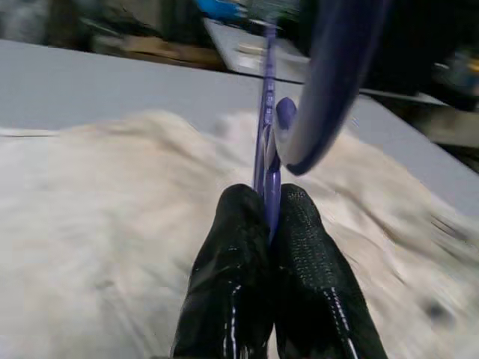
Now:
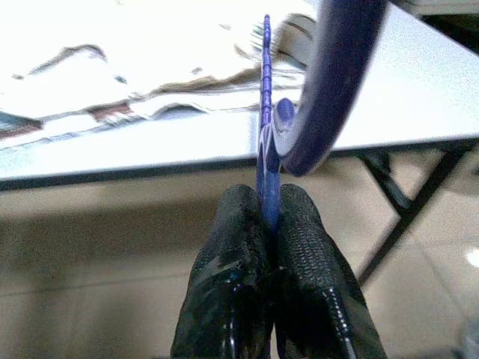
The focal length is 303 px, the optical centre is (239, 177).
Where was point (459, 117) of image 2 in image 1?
out of view
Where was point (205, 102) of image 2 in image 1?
out of view
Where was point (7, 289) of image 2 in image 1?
out of view
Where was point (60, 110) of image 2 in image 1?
out of view
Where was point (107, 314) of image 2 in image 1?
out of view
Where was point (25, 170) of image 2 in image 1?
out of view
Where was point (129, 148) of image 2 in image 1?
out of view
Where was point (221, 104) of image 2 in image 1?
out of view
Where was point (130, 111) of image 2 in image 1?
out of view
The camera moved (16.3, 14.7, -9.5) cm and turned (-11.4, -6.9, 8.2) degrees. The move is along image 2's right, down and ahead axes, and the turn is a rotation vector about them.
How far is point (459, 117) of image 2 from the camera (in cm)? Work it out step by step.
Match in image 1: out of view, so can't triangulate
Depth: about 32.0 cm
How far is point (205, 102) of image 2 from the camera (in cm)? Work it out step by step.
Match in image 1: out of view, so can't triangulate
Depth: about 28.9 cm
